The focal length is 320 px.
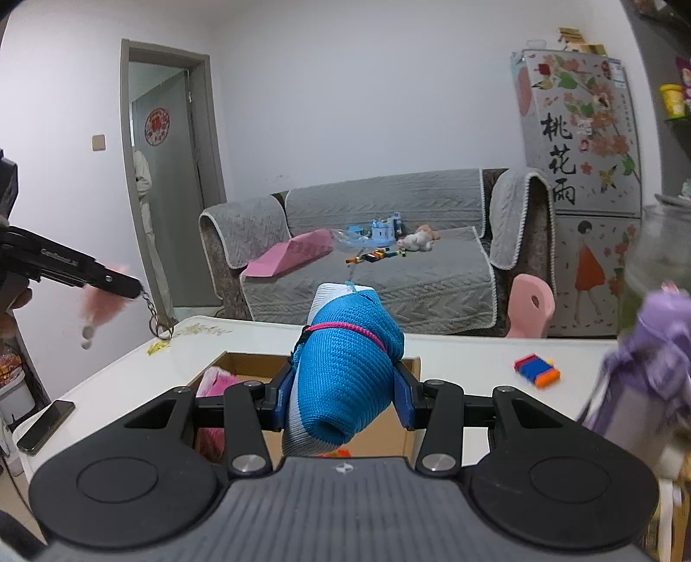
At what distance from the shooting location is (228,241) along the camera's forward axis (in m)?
1.486

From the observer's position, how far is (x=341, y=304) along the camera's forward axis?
14.1 cm

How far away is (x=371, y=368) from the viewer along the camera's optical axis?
0.117 meters

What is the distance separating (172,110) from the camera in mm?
1889

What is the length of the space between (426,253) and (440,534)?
4.448 feet

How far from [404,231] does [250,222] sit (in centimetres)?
81.2

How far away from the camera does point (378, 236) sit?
1595 millimetres

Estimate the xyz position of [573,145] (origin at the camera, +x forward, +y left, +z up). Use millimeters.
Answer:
(917, -896, 579)

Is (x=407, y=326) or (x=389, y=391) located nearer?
(x=389, y=391)

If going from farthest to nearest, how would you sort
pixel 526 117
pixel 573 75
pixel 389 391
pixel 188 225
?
1. pixel 188 225
2. pixel 526 117
3. pixel 573 75
4. pixel 389 391

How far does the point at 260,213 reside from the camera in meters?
1.704

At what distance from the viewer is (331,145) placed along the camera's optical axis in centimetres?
179.4

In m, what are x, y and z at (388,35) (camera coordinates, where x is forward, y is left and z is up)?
(1.409, -0.254, 1.495)

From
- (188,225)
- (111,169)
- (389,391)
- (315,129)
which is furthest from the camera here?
(188,225)

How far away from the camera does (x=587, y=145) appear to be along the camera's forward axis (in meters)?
0.889

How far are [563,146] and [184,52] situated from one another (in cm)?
237.9

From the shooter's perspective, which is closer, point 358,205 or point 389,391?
point 389,391

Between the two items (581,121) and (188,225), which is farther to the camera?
(188,225)

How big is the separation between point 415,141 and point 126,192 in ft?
5.334

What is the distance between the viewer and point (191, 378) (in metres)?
0.533

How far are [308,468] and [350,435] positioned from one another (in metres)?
0.054

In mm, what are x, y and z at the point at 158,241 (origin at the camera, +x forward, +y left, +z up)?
(2321, 1534, 431)

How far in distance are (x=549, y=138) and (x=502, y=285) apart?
62.6 centimetres
